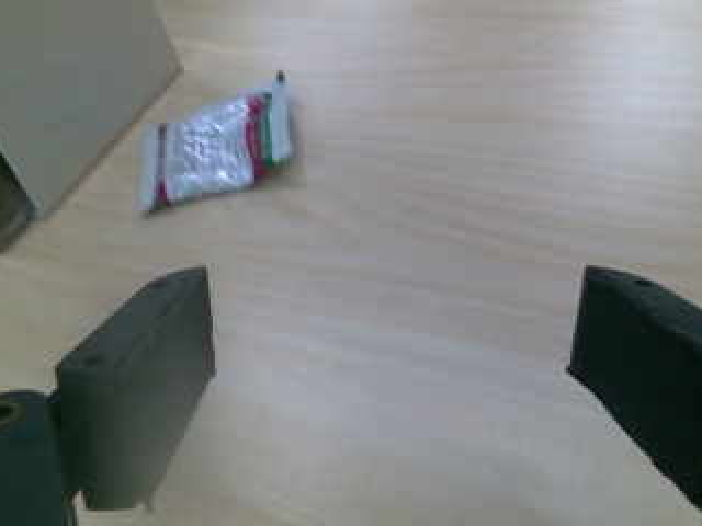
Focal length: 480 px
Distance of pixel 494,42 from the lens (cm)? I'd estimate 26.2 cm.
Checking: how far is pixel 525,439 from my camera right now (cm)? That's 15.4 cm.
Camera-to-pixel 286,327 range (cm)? Maybe 18.6 cm.
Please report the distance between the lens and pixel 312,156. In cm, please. Somewhere near 23.4 cm.
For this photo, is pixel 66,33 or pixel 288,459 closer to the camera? Pixel 288,459 is the nearer one.
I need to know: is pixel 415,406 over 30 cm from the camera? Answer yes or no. No.
